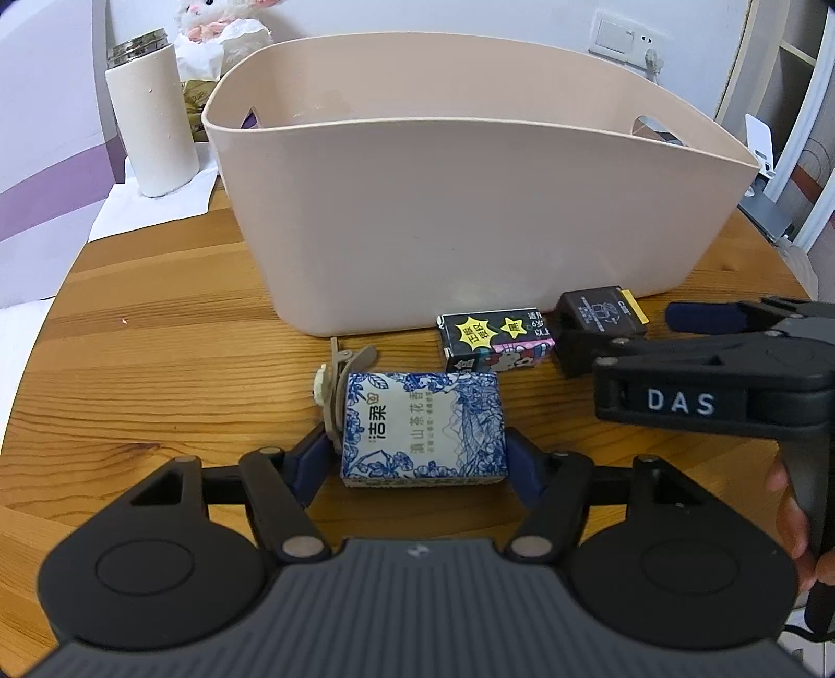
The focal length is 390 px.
closer one (the beige tub at (470, 209), the white thermos at (152, 115)): the beige tub
required jaw opening for the blue-and-white patterned box at (423, 431): 6.1 cm
the grey hair clip at (334, 389) depth (from camera): 15.6 cm
